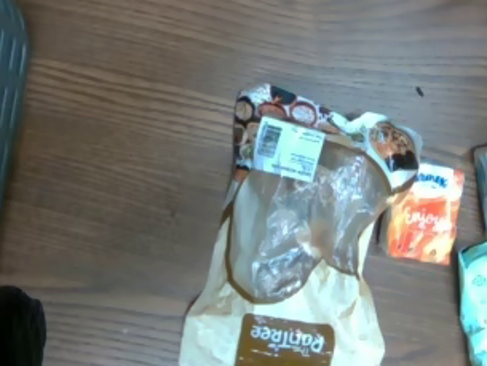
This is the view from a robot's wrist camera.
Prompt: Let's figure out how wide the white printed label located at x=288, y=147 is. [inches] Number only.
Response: 1.9

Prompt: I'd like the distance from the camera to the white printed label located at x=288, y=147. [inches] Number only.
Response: 14.9

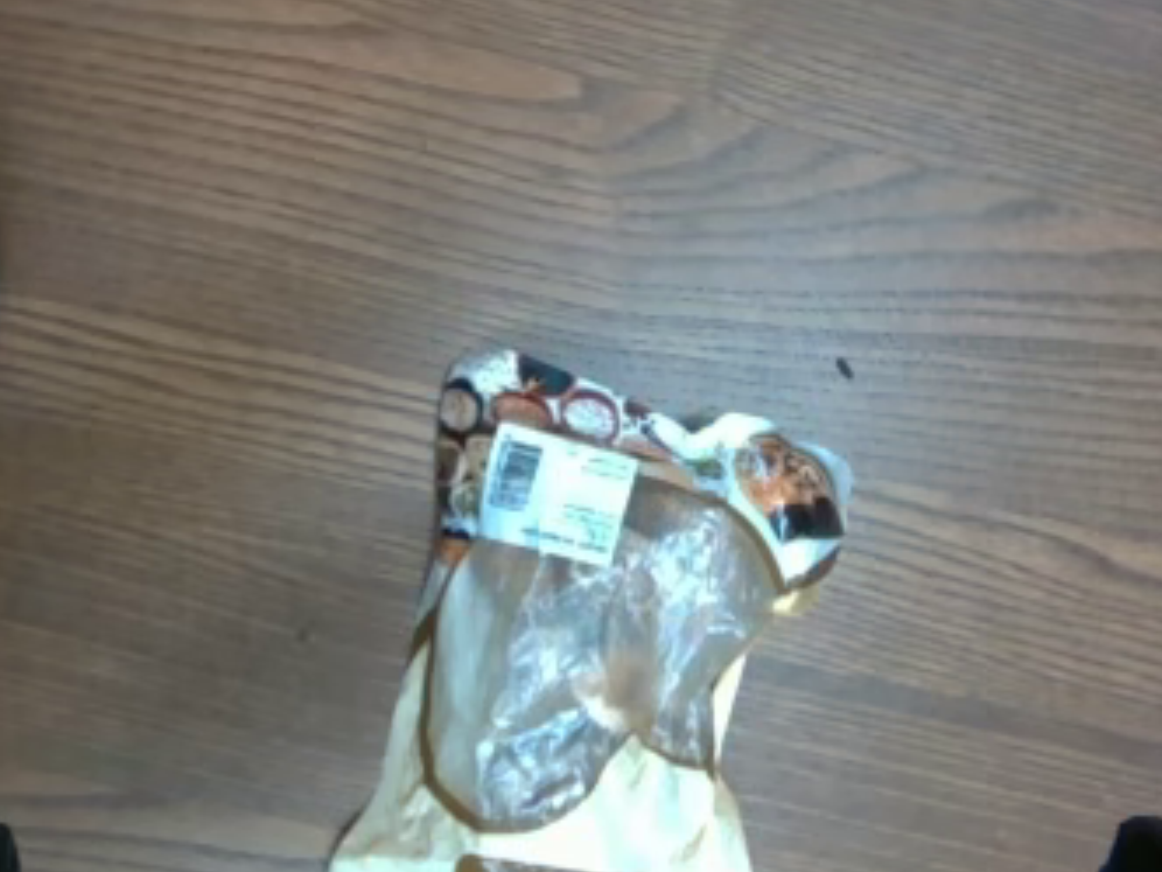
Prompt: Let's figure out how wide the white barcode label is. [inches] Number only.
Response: 1.8

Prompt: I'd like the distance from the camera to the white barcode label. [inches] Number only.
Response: 15.0

